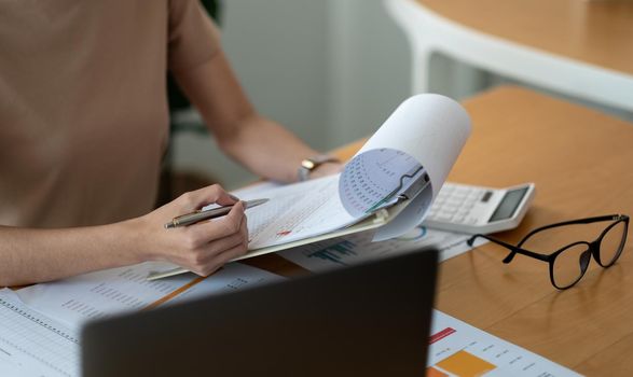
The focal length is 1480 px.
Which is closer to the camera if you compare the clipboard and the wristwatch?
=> the clipboard
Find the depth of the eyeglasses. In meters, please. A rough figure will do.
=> 1.8 metres
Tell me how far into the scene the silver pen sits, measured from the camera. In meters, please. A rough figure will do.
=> 1.6 metres
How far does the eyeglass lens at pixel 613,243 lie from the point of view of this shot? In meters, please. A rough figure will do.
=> 1.8 metres
